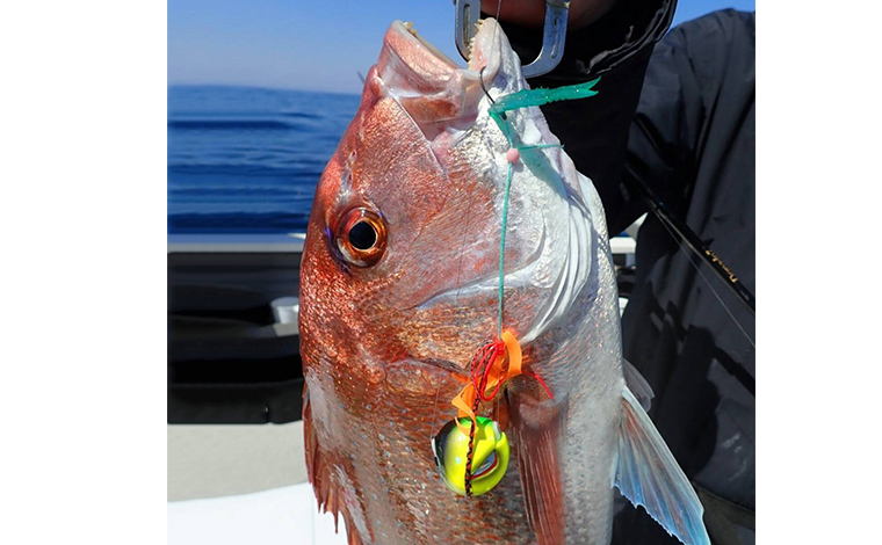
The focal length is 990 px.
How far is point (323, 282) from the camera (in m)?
0.520
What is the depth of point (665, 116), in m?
0.803
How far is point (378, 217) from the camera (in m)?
0.507
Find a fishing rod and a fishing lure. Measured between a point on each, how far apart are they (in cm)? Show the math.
Fishing rod: at (692, 240), depth ≈ 75.9 cm
Fishing lure: at (494, 355), depth ≈ 49.0 cm
Gap across the image ≈ 17.9 cm
Depth gap = 75.9 - 49.0 = 26.9 cm
Straight-line distance = √(gap across the image² + depth gap²) = √(17.9² + 26.9²) = 32.3 cm
